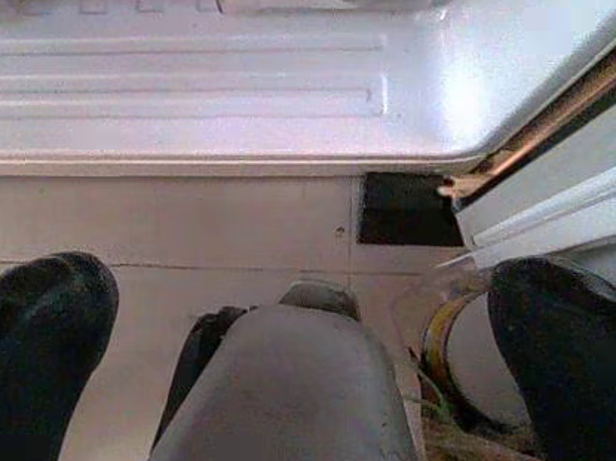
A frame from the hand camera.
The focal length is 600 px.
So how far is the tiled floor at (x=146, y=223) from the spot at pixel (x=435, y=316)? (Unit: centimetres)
27.5 cm.

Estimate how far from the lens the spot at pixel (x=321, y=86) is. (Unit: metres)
0.488 m.

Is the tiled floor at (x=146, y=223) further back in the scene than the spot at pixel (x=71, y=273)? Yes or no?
Yes.

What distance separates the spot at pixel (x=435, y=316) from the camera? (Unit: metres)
0.517 m.

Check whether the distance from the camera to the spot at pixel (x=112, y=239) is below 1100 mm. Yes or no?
Yes.

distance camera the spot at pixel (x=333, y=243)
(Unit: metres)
0.559 m.

